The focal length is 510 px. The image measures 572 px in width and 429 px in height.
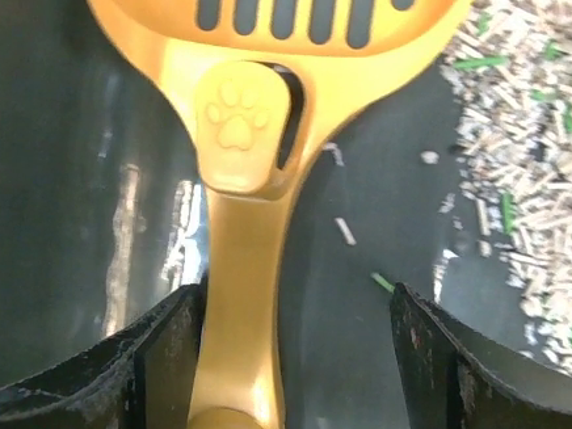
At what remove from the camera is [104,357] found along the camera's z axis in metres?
0.095

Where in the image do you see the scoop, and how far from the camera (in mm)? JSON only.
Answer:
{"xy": [280, 1], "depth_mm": 144}

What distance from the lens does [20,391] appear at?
0.079 m

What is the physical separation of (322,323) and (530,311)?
6.1 centimetres

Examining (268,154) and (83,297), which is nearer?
(268,154)

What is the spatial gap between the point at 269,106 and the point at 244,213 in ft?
0.089

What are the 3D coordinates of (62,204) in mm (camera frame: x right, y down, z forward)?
(-62, -3, 145)

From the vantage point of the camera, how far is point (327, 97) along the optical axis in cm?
12.5

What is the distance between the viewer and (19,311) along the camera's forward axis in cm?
13.3

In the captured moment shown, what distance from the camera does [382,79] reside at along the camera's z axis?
0.410 ft

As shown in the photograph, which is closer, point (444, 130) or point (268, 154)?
point (268, 154)

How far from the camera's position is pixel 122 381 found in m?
0.084

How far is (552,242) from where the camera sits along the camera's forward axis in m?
0.144

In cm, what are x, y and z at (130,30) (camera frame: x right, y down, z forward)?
(-3.7, -4.4, 12.7)

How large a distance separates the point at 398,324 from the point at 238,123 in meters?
0.068

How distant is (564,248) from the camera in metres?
0.143

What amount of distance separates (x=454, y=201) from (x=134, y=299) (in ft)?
0.329
